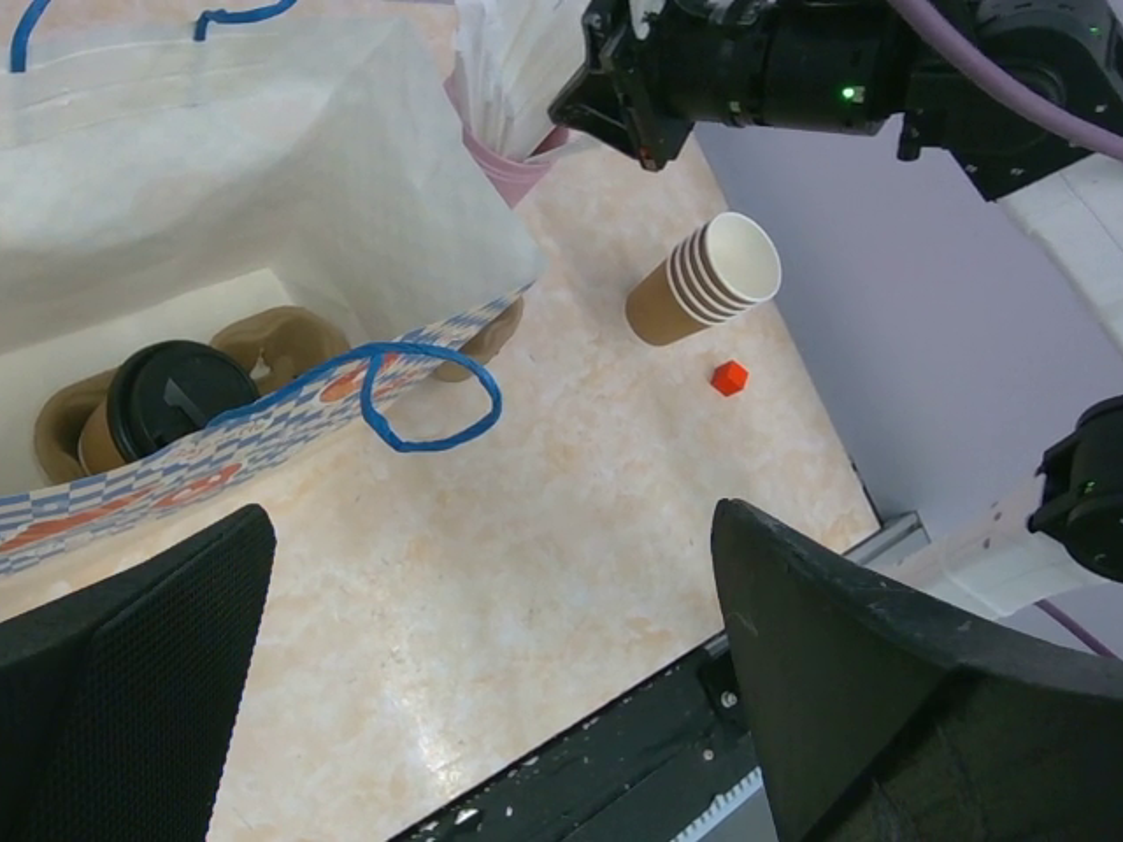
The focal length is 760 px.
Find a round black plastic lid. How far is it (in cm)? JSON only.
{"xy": [176, 385], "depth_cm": 41.5}
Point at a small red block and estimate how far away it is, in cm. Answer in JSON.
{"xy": [729, 378], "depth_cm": 80.3}
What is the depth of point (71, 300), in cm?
46.5
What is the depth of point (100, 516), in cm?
32.8
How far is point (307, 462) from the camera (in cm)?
57.6
